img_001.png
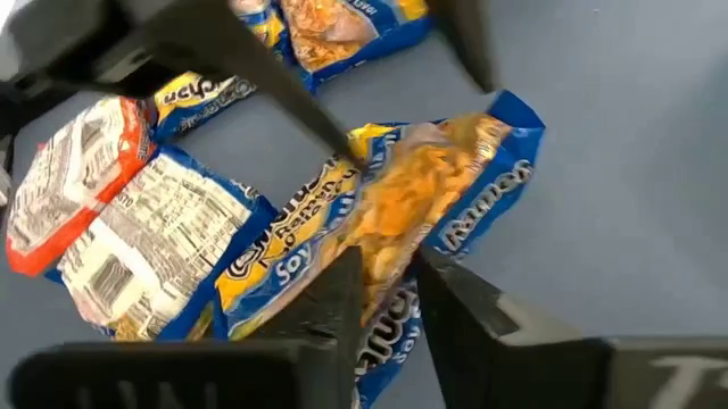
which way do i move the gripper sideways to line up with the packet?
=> left
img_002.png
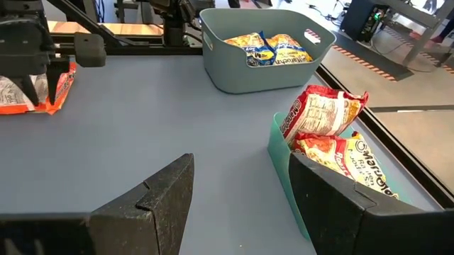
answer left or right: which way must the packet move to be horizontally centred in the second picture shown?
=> left
